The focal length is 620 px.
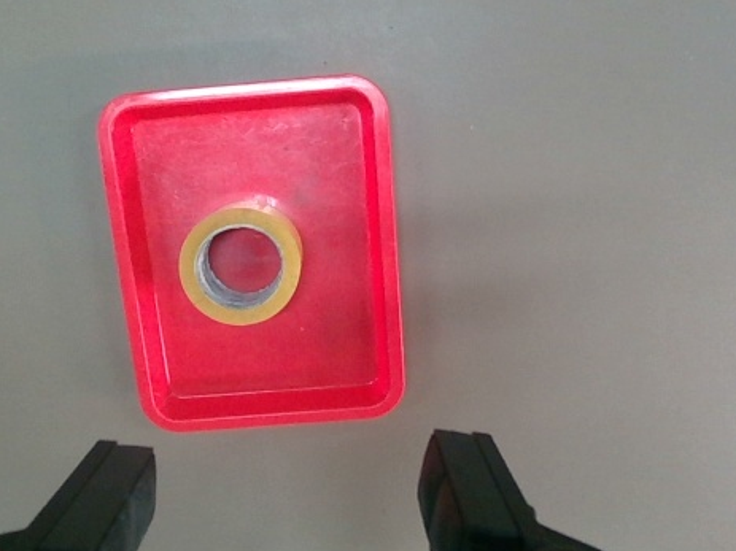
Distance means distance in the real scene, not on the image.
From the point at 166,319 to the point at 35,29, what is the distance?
0.301m

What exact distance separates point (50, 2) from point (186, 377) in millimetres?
383

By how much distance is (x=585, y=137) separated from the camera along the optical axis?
59.3 cm

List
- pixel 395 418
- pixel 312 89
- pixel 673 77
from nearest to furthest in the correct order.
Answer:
pixel 312 89 → pixel 673 77 → pixel 395 418

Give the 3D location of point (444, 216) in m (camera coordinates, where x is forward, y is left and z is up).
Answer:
(0.606, -0.074, 0.058)

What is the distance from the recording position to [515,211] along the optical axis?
608mm

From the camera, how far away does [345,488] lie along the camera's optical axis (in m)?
0.676

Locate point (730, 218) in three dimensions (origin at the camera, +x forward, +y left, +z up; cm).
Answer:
(62.1, -35.6, 5.7)

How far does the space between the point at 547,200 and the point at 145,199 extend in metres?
0.391

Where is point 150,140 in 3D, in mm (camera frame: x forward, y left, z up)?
(569, 207, 129)

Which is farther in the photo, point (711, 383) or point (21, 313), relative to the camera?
point (711, 383)

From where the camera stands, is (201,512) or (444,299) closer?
(444,299)

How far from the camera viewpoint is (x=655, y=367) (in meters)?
0.658

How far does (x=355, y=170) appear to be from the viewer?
590mm

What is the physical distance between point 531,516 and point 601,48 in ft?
1.671

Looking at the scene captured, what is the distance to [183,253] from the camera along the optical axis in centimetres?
55.7

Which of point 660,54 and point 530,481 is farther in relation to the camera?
point 530,481

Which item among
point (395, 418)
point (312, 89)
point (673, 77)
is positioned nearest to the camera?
point (312, 89)

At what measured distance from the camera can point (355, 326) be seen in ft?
2.064

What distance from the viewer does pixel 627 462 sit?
2.249 ft

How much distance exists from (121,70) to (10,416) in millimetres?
383

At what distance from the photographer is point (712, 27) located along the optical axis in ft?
1.883

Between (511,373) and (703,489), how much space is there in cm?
25.9
